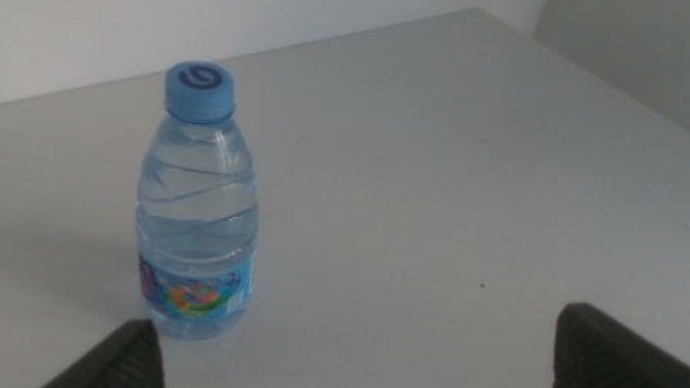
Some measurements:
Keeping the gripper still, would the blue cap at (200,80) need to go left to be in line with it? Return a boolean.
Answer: False
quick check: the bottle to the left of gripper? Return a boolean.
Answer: True
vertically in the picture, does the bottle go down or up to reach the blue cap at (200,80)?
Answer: Up
